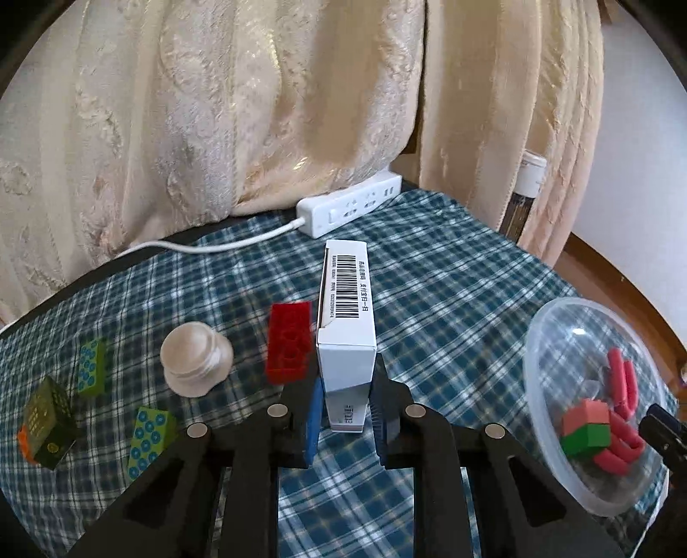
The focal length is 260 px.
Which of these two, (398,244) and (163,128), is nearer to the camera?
(163,128)

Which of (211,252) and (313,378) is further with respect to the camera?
(211,252)

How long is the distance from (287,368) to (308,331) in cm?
3.5

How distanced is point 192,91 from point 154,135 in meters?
0.060

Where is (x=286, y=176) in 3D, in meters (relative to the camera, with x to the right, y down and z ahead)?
(-0.080, -0.158, 0.334)

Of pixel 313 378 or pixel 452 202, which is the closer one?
pixel 313 378

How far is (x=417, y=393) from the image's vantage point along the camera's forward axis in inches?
6.89

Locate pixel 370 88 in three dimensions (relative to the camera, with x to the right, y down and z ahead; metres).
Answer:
(0.029, -0.225, 0.229)

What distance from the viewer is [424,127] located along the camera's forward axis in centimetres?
39.1

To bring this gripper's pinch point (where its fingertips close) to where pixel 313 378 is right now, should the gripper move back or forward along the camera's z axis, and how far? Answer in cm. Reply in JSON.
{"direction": "back", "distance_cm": 3.7}

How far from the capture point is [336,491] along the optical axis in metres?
0.126

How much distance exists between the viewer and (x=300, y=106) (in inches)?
12.08

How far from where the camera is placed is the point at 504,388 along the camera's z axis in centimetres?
17.2

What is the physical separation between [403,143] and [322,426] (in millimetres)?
350

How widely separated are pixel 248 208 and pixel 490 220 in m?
0.461

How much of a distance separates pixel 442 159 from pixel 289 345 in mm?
481

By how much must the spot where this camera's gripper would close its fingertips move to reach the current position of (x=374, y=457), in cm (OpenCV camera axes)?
(1.9, 7.0, 1.2)

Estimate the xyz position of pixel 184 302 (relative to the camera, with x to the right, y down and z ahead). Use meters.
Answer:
(-0.165, 0.012, 0.236)

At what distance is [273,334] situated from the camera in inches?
7.40

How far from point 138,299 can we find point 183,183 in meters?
0.146

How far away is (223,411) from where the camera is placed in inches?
6.33

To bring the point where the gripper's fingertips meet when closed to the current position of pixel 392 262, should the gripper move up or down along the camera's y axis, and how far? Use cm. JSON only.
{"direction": "up", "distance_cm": 6.7}

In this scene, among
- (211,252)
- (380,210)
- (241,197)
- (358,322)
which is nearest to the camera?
(358,322)

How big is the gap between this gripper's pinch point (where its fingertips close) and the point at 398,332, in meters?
0.096

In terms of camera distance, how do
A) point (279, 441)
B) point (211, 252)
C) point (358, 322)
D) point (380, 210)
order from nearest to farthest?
point (279, 441)
point (358, 322)
point (211, 252)
point (380, 210)

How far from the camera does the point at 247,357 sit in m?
0.196

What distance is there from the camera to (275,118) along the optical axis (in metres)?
0.289
